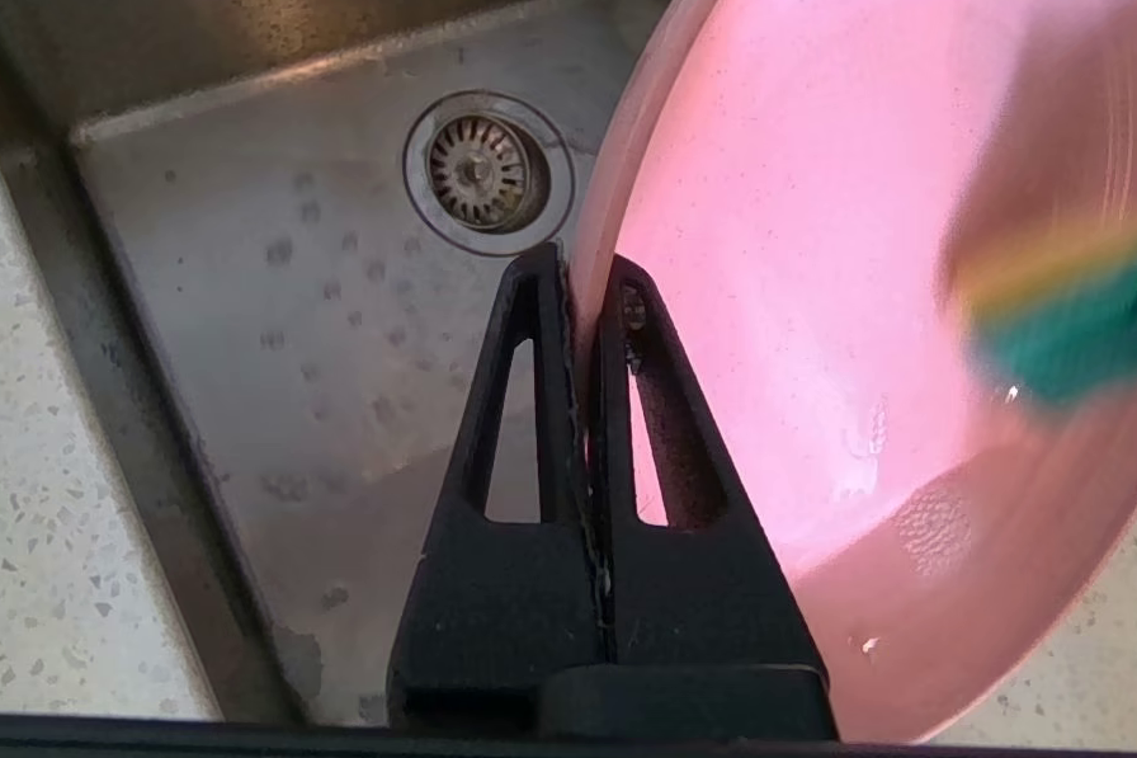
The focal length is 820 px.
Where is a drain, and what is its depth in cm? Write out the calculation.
Location: (486, 152)
Edges: (405, 173), (571, 173)
Size in the image = 571 - 405 = 166 px
Actual size ≈ 11.4 cm
Distance = focal length · actual size / size in the image = 820 · 11.4 / 166 = 56.3 cm
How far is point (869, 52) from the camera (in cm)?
17.0
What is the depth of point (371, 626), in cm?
45.8
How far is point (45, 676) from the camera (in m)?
0.24
